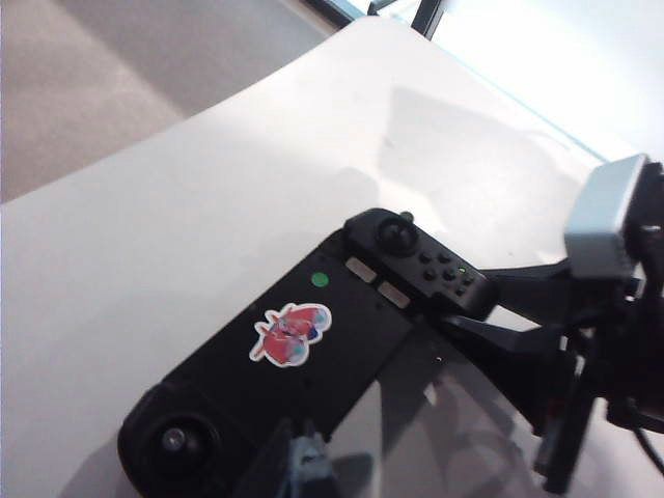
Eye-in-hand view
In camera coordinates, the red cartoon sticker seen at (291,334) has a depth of 0.265 m.
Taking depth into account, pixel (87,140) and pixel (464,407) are 1.066 m apart.
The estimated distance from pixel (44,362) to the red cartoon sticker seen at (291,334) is 0.127 m.
